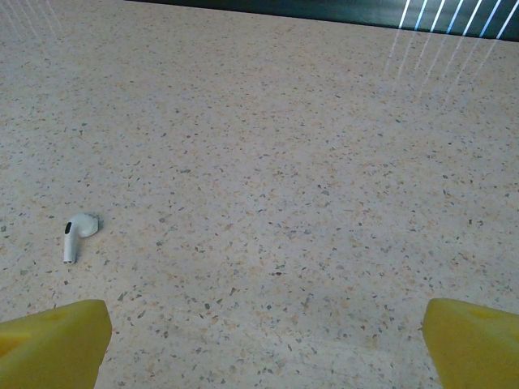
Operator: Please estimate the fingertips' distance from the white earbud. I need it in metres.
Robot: 0.147 metres
